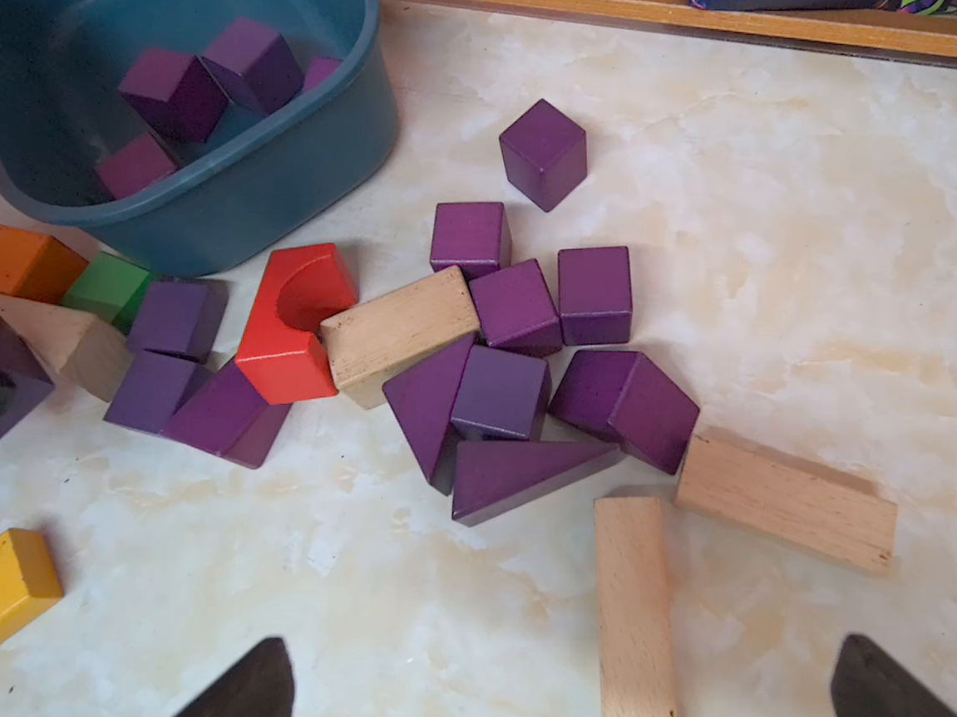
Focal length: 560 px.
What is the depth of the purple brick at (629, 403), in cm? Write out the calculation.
Physical size ≈ 3.2 cm
Endpoints: (611, 441), (651, 361)
Apparent size = sqrt((651 - 611)^2 + (441 - 361)^2) = 89 px
Depth = focal length * physical size / apparent size = 560 * 3.2 / 89 = 20.1 cm
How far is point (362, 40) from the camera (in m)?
0.230
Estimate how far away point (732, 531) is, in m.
0.213
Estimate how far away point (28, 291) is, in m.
0.244
